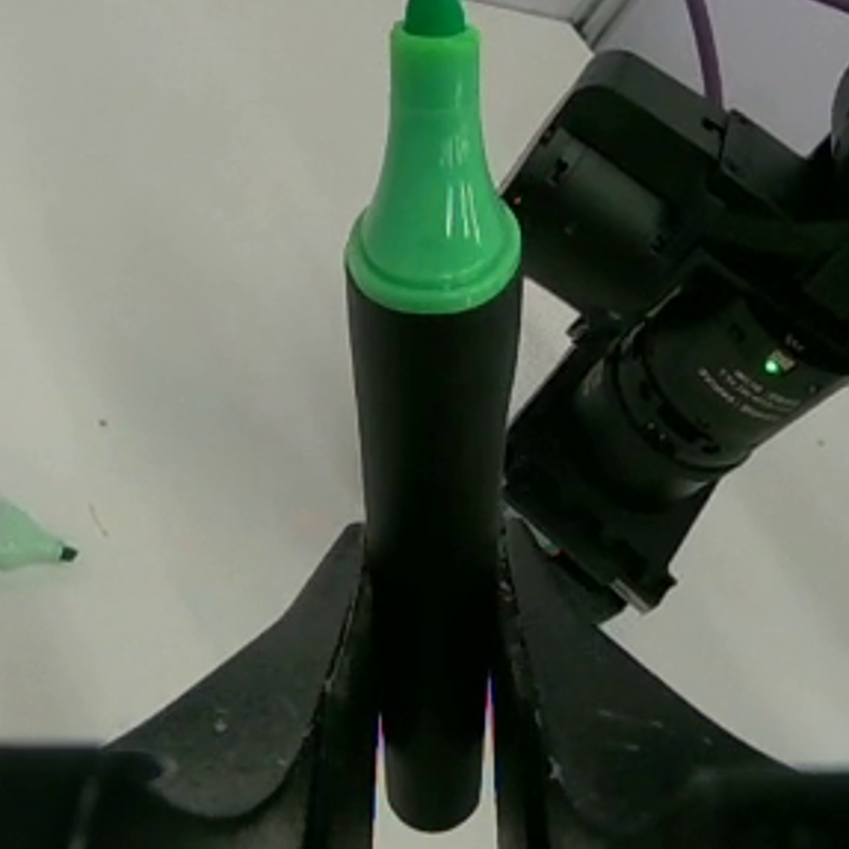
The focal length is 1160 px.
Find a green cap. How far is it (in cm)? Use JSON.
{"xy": [436, 235], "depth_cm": 10.1}
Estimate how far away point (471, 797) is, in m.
0.148
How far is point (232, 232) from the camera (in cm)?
55.7
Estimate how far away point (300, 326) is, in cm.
54.0
